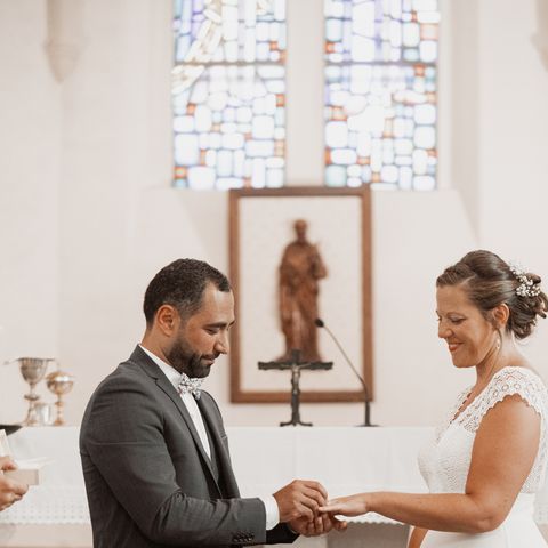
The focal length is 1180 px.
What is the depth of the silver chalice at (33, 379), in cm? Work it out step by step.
Opposite edges: (34, 357), (34, 425)
Real size ≈ 36.0 cm
Apparent size = 425 - 357 = 68 px
Distance from the camera = focal length · real size / apparent size = 1180 · 36.0 / 68 = 624.7 cm
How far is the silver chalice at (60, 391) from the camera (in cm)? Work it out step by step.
Opposite edges: (55, 370), (64, 424)
Real size ≈ 29.4 cm
Apparent size = √((64 - 55)² + (424 - 370)²) = 55 px
Distance from the camera = focal length · real size / apparent size = 1180 · 29.4 / 55 = 630.8 cm
